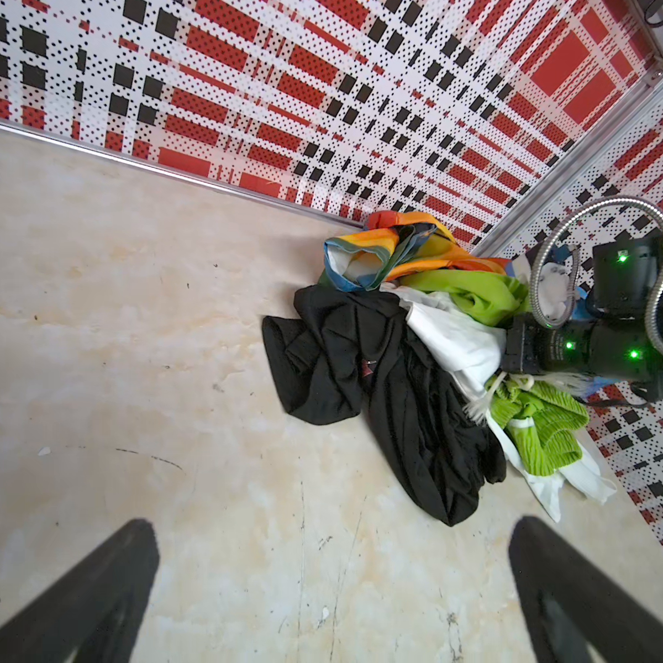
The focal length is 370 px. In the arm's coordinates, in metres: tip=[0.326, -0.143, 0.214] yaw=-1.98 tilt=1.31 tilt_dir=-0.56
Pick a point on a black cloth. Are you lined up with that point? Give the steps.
Black cloth: at (342, 353)
Going straight down, the gripper lands at: (159, 659)
Offset right in the image: about 0.106 m
Offset up in the image: about 0.236 m
Image right, in the arm's axes = (cos(yaw), sin(yaw)) = (cos(-1.98), sin(-1.98)) = (-0.398, -0.917)
Image up, in the arm's axes = (-sin(yaw), cos(yaw)) = (0.917, -0.398)
Move = offset right * image right + offset up * image up = 0.106 * (-0.398, -0.917) + 0.236 * (0.917, -0.398) = (0.174, -0.191) m
Goal = tip + move = (0.326, -0.143) + (0.174, -0.191) = (0.500, -0.334) m
Distance to move = sqrt(0.174^2 + (-0.191)^2) = 0.258 m
Lined up (within 0.02 m)? 0.258 >= 0.02, so no
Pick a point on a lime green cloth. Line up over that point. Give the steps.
Lime green cloth: at (541, 415)
Going straight down, the gripper lands at: (159, 659)
Offset right in the image: about 0.343 m
Offset up in the image: about 0.211 m
Image right, in the arm's axes = (cos(yaw), sin(yaw)) = (cos(-1.98), sin(-1.98)) = (-0.398, -0.917)
Image up, in the arm's axes = (-sin(yaw), cos(yaw)) = (0.917, -0.398)
Move = offset right * image right + offset up * image up = 0.343 * (-0.398, -0.917) + 0.211 * (0.917, -0.398) = (0.057, -0.399) m
Goal = tip + move = (0.326, -0.143) + (0.057, -0.399) = (0.383, -0.542) m
Distance to move = sqrt(0.057^2 + (-0.399)^2) = 0.403 m
Lined up before the move (within 0.02 m)? 0.403 >= 0.02, so no
